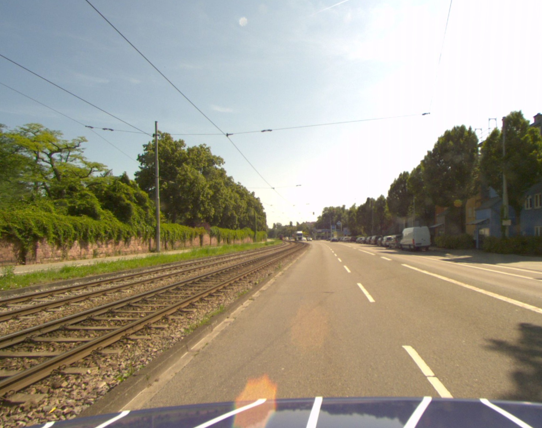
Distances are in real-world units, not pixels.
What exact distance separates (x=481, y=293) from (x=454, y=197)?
2746cm

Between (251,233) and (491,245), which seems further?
(251,233)

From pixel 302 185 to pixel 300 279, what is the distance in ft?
50.1

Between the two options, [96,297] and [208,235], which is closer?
[96,297]

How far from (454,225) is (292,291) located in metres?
35.4

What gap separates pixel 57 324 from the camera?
7.14 meters

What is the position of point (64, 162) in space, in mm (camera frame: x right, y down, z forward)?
(-21575, -5289, 38958)

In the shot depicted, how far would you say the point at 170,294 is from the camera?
10305 millimetres

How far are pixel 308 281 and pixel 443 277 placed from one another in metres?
5.05

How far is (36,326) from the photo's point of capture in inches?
282

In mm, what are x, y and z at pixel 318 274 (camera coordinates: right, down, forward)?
(2113, 2599, 13504)

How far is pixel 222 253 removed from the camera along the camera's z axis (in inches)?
1114

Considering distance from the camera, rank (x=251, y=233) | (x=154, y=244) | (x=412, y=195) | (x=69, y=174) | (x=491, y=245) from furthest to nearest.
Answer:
(x=251, y=233) > (x=412, y=195) > (x=69, y=174) > (x=154, y=244) > (x=491, y=245)

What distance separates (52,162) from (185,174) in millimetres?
13854

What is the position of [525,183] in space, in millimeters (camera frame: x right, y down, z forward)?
(18717, -2307, 21193)

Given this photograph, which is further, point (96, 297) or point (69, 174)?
point (69, 174)

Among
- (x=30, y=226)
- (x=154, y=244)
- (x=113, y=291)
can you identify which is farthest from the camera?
(x=154, y=244)

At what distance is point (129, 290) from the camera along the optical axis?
11080 millimetres

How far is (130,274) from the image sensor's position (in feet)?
49.6

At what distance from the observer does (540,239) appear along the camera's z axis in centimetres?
2116

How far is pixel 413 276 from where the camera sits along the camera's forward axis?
38.9ft

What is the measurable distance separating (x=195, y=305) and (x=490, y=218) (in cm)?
2832

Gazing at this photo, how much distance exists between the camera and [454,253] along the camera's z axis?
25.7m
